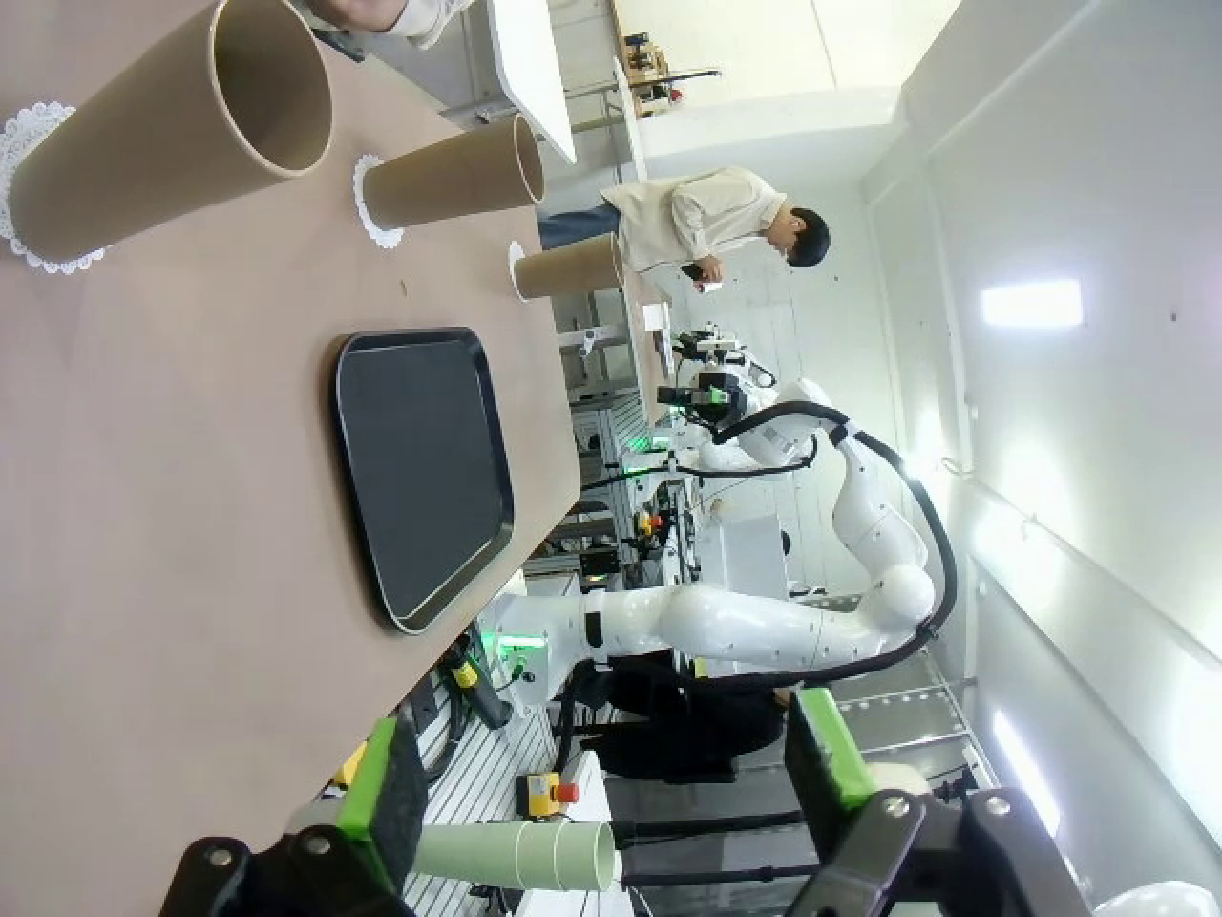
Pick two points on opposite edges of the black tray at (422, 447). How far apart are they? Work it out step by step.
True size ≈ 26.2 cm
Opposite edges: (398, 330), (452, 598)
Apparent size = √((452 − 398)² + (598 − 330)²) = 273 px
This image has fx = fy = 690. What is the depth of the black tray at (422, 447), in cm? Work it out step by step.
Depth = focal length × true size / apparent size = 690 × 26.2 / 273 = 66.2 cm
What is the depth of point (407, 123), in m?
0.69
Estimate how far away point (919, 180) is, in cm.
384.1
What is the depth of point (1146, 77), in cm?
157.8
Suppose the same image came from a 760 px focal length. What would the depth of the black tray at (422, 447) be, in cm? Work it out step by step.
Depth = focal length × true size / apparent size = 760 × 26.2 / 273 = 72.9 cm
